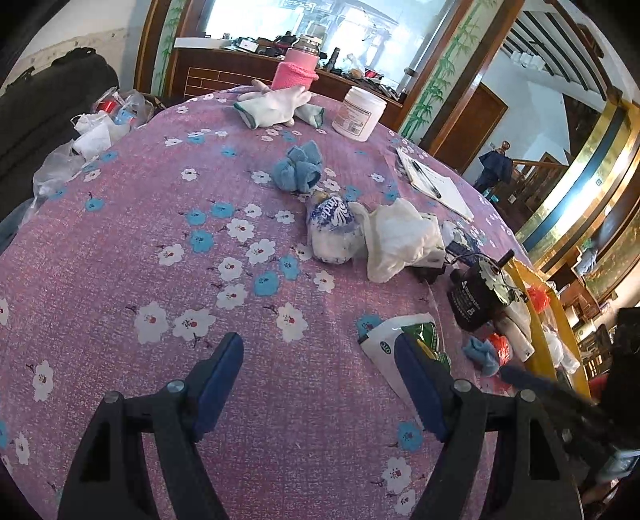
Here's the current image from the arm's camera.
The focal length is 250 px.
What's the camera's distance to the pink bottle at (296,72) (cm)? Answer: Roughly 36.0 cm.
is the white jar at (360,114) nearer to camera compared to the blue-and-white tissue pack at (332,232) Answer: nope
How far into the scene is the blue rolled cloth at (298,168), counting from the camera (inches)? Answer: It's 9.0 in away.
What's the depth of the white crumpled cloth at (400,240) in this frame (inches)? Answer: The camera is 7.3 in from the white crumpled cloth at (400,240).
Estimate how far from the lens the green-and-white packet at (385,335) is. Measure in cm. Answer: It's roughly 16.2 cm from the lens.
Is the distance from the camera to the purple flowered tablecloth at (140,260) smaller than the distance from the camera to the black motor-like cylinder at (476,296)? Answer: yep
